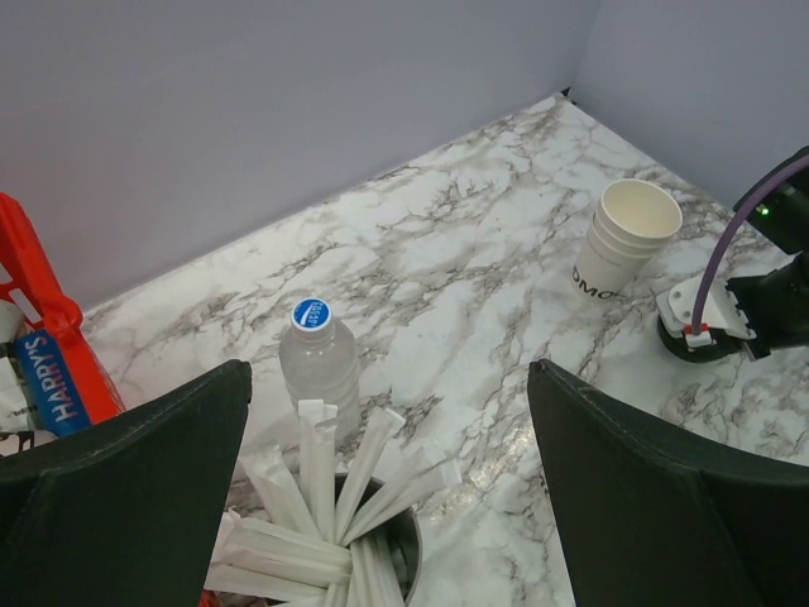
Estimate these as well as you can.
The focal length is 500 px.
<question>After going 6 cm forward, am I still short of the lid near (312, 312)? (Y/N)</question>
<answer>Y.</answer>
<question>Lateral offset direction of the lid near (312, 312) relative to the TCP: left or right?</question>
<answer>Should be left.</answer>
